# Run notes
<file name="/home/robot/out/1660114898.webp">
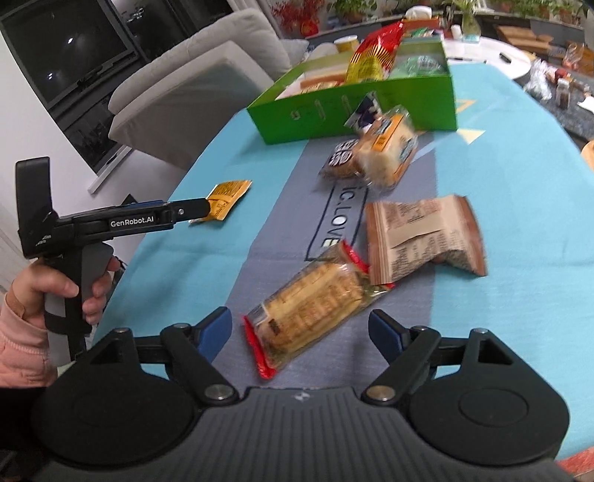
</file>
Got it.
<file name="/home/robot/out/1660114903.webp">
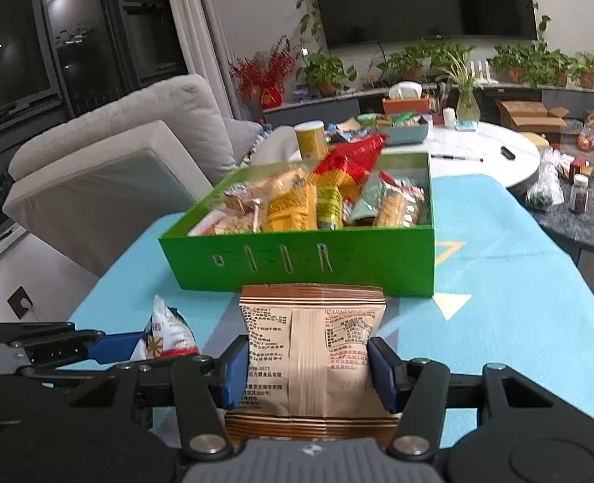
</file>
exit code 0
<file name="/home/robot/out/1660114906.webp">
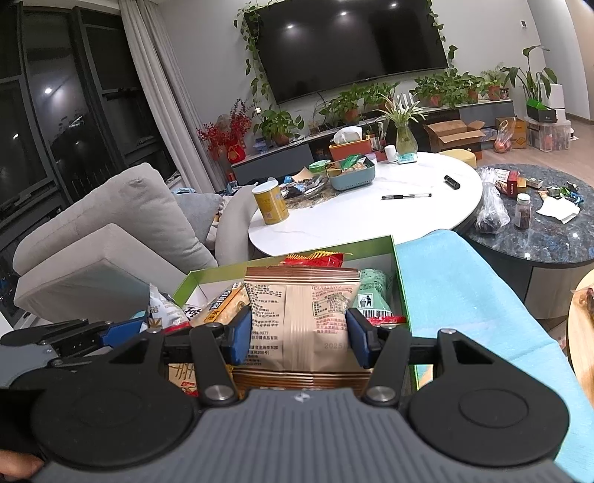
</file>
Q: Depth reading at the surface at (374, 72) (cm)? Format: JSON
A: {"answer_cm": 191.1}
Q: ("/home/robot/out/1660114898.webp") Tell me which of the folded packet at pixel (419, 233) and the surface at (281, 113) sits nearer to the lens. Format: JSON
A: {"answer": "folded packet at pixel (419, 233)"}
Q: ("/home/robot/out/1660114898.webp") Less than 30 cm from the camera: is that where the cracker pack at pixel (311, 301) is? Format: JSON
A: {"answer": true}
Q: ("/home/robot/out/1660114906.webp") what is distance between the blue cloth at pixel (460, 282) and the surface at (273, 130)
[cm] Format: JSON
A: {"answer_cm": 207.6}
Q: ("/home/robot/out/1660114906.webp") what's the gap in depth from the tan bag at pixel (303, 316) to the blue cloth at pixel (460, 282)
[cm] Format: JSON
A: {"answer_cm": 14.4}
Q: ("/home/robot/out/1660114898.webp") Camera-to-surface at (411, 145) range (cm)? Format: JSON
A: {"answer_cm": 24.0}
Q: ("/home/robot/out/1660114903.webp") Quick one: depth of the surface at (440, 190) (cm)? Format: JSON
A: {"answer_cm": 45.5}
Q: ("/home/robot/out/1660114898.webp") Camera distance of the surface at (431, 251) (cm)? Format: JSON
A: {"answer_cm": 16.4}
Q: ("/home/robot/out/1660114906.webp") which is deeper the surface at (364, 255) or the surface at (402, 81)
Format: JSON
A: {"answer": "surface at (402, 81)"}
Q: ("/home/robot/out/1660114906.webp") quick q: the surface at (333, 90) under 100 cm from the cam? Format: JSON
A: {"answer": false}
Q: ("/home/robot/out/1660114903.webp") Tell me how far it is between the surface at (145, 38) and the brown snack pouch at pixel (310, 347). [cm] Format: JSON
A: {"answer_cm": 236.1}
